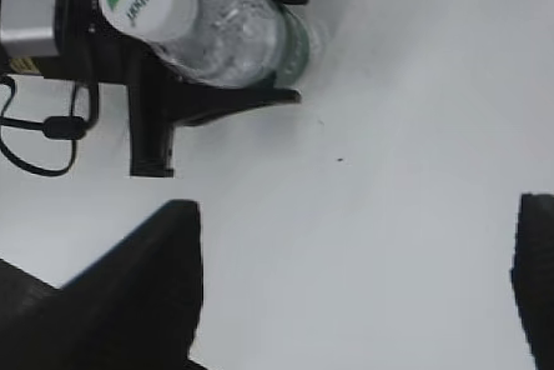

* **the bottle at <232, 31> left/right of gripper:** Left.
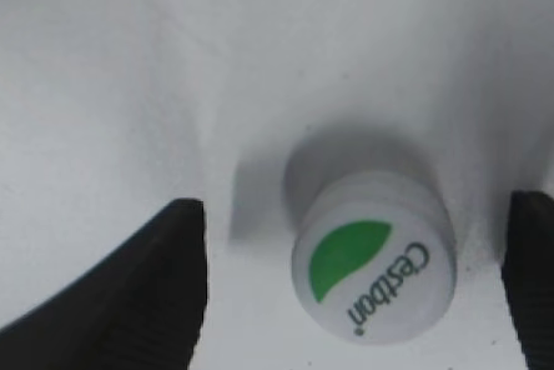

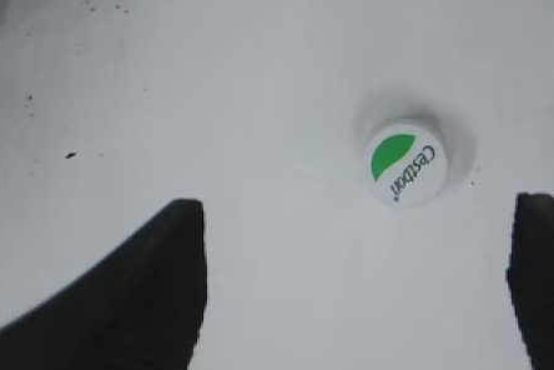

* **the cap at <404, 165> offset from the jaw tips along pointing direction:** 8 centimeters.
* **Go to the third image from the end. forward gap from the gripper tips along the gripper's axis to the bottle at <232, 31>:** 19 centimeters.
